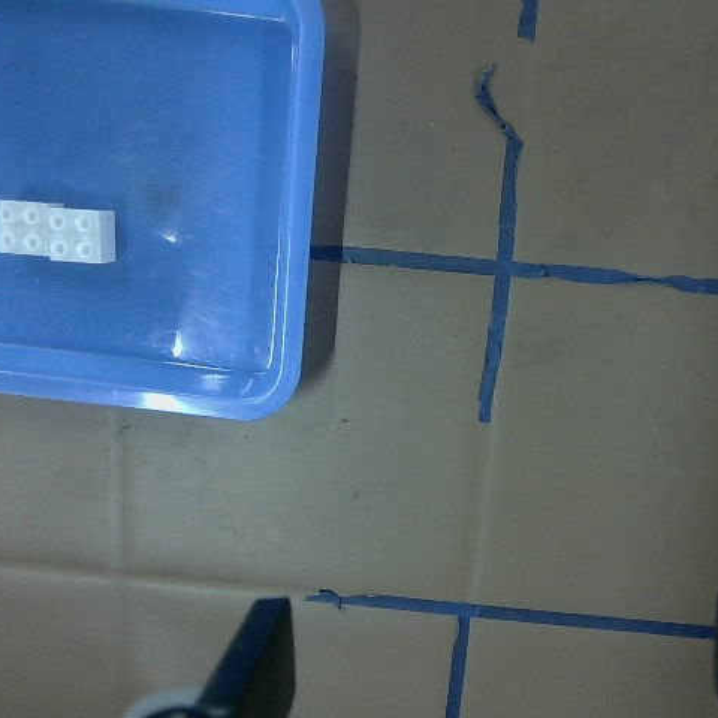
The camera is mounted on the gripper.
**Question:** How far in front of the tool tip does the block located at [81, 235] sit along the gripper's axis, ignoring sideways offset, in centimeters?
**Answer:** approx. 26.7 centimeters

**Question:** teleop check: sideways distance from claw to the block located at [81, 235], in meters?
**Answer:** 0.234 meters to the left

